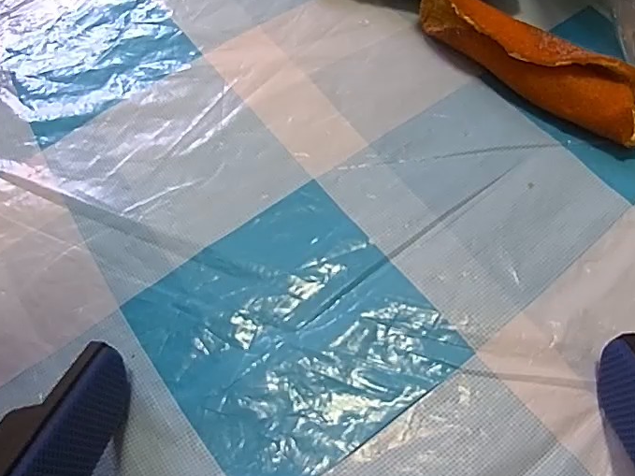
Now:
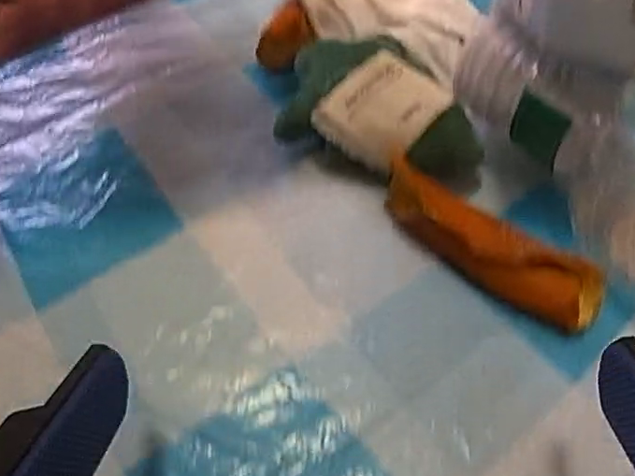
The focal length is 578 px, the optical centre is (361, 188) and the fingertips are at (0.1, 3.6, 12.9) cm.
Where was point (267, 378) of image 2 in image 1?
[286, 198]
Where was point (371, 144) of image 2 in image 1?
out of view
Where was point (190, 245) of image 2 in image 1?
[208, 74]
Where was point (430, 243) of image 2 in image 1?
[465, 55]
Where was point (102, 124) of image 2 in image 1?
out of view
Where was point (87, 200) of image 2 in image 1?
[102, 42]
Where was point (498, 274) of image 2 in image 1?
[541, 81]
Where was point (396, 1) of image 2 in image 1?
out of view
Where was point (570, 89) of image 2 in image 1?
out of view
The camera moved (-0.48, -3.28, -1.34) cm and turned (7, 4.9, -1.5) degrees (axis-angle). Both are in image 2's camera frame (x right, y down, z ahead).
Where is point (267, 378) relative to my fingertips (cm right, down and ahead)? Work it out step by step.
In image 1: (286, 198)
Lens distortion: too large to triangulate
Depth by eye ≈ 14.6 cm
Right of the camera ≈ -2.5 cm
Down from the camera ≈ 5.0 cm
Offset = (right, down, depth) - fingertips = (-2.5, 5.0, 14.6) - (0.1, 3.6, 12.9) = (-2.6, 1.4, 1.7) cm
Between the fingers? maybe
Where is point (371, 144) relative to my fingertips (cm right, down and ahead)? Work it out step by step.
In image 1: out of view, so can't triangulate
Depth by eye ≈ 18.0 cm
Right of the camera = (x - centre x) * depth / focal length = (371 - 361) * 18.0 / 578 = 0.3 cm
Down from the camera = (y - centre y) * depth / focal length = (144 - 188) * 18.0 / 578 = -1.4 cm
Offset = (right, down, depth) - fingertips = (0.3, -1.4, 18.0) - (0.1, 3.6, 12.9) = (0.2, -5.0, 5.1) cm
Between the fingers? no
